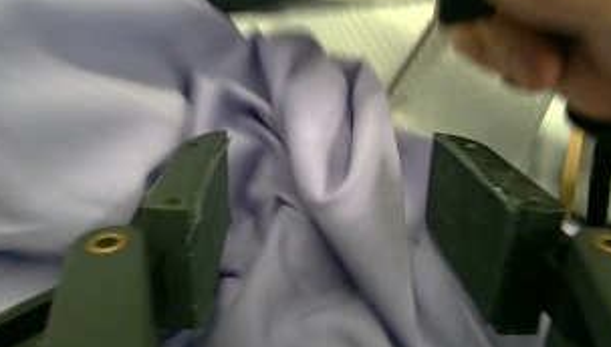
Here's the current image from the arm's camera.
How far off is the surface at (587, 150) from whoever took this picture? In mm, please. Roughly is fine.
about 275 mm
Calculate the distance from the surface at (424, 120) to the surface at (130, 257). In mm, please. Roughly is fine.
about 203 mm
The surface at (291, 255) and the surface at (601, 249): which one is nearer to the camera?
the surface at (601, 249)
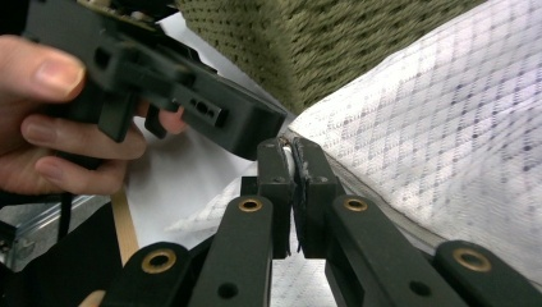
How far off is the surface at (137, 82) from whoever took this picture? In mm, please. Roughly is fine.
about 120 mm
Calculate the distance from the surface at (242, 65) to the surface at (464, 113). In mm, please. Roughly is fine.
about 171 mm
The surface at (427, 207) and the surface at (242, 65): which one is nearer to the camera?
the surface at (427, 207)
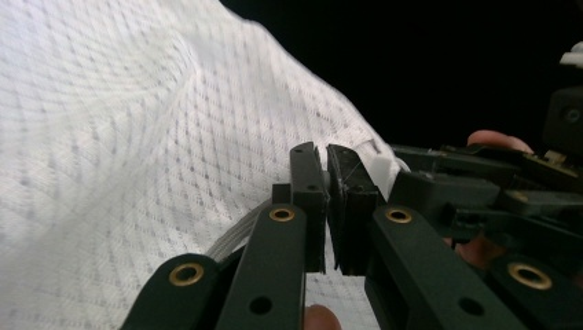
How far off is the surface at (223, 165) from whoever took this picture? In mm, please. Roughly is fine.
about 121 mm
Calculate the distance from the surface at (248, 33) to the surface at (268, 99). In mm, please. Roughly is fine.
about 35 mm
